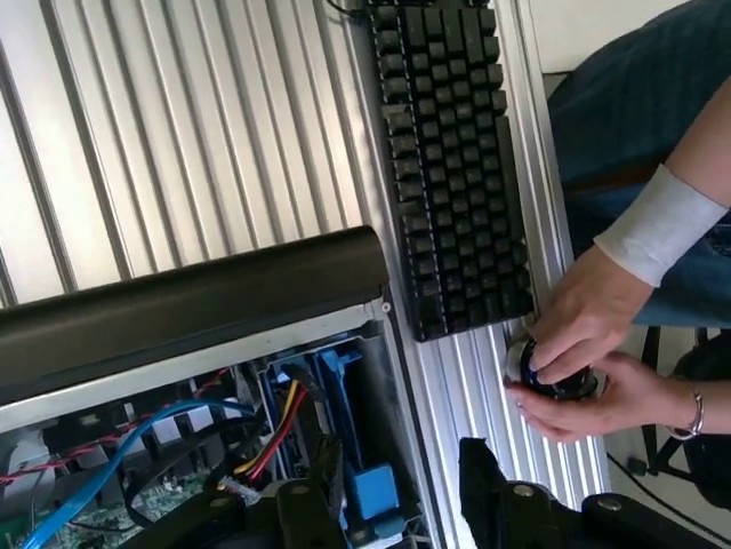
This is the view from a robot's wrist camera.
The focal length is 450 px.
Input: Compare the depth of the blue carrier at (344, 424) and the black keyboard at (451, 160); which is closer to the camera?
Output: the blue carrier
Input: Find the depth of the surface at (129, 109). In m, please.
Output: 0.343m
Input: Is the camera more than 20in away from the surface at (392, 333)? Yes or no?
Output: no
